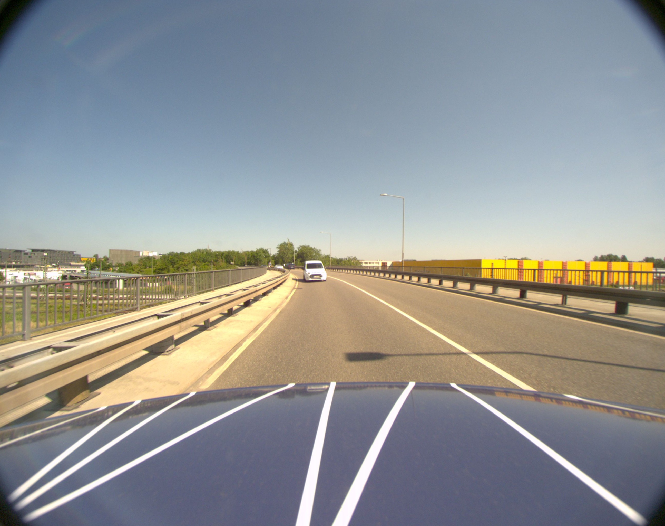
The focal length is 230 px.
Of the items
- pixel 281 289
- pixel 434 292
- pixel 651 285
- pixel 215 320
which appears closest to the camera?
pixel 215 320

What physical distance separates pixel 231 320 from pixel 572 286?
40.6 ft

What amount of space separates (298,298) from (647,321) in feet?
35.7

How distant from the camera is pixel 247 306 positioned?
299 inches

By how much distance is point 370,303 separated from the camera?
9550 millimetres

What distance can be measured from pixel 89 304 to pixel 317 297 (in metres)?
7.83

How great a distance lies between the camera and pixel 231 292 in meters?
11.8

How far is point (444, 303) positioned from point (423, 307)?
126 cm

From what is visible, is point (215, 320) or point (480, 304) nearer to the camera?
point (215, 320)

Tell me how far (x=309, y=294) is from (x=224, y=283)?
4.66m

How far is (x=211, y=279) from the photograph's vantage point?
36.3 ft

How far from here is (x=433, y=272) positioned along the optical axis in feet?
62.9

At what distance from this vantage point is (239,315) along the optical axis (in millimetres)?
6998

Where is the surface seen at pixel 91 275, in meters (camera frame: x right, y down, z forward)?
(-51.06, 2.04, 49.16)

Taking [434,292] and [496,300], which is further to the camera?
[434,292]

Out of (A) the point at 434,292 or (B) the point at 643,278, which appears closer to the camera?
(B) the point at 643,278

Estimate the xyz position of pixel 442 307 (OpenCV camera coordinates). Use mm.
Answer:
(3947, 1505, 8495)

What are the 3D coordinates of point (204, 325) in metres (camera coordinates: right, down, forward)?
(-2.41, 1.10, 4.34)

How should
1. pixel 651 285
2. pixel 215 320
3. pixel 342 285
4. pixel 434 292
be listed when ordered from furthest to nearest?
pixel 342 285 > pixel 434 292 > pixel 651 285 > pixel 215 320

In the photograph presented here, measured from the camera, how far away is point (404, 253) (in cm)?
2530

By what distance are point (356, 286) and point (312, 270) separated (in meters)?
4.58

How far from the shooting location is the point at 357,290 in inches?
544

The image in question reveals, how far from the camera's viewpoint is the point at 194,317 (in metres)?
4.81
